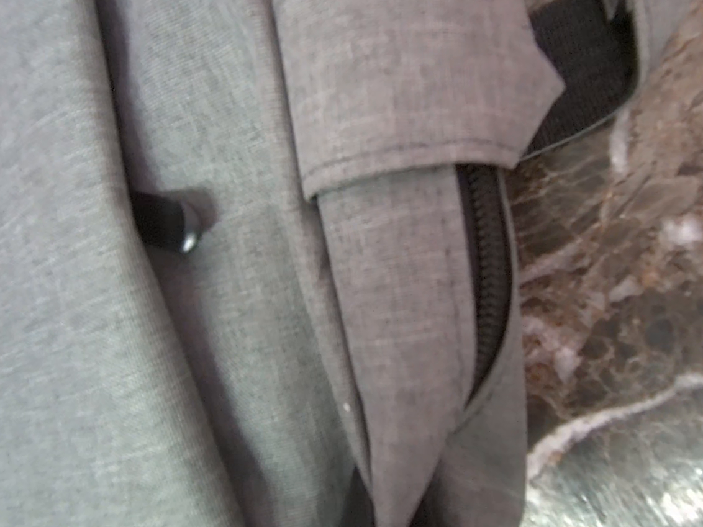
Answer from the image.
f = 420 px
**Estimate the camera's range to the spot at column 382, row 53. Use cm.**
Around 7.0 cm.

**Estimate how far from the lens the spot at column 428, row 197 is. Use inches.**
Around 2.8 in.

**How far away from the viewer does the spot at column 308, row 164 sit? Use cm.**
Around 7.3 cm.

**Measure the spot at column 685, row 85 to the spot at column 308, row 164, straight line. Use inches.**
Around 4.0 in.

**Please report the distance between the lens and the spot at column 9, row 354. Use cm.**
Around 10.5 cm.

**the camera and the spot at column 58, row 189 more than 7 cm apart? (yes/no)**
Yes.

